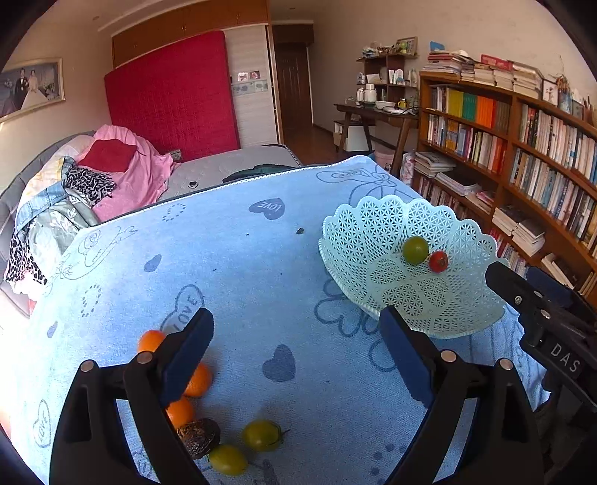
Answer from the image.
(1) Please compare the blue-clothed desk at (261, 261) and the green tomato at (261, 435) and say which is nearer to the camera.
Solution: green tomato
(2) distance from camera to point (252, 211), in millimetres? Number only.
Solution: 396
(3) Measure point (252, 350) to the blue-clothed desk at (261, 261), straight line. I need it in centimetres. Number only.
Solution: 12.4
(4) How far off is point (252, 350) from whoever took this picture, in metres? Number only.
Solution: 0.201
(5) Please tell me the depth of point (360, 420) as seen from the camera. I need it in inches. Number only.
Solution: 5.5
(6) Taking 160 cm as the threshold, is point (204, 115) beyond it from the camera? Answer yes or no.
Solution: yes
